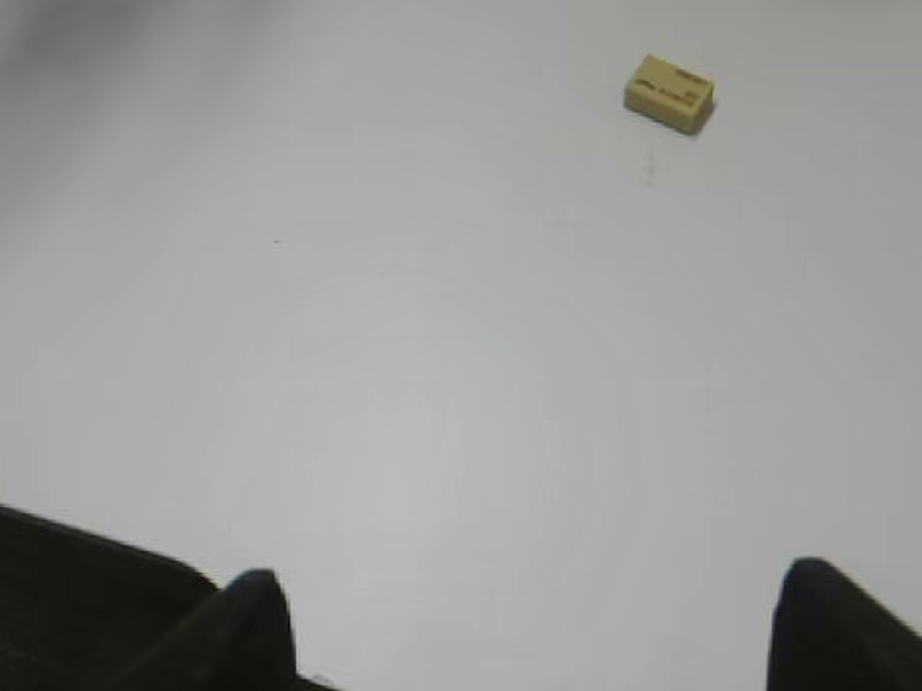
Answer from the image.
Give the lateral move that would center the gripper on the yellow eraser near (664, 89). Measure in millimetres. -> Right by 58 mm
vertical gripper-frame offset to the yellow eraser near (664, 89) (millimetres)? -> Up by 38 mm
Looking down the gripper's axis, how far ahead of the tips is the yellow eraser near (664, 89) (millimetres)? -> 318 mm
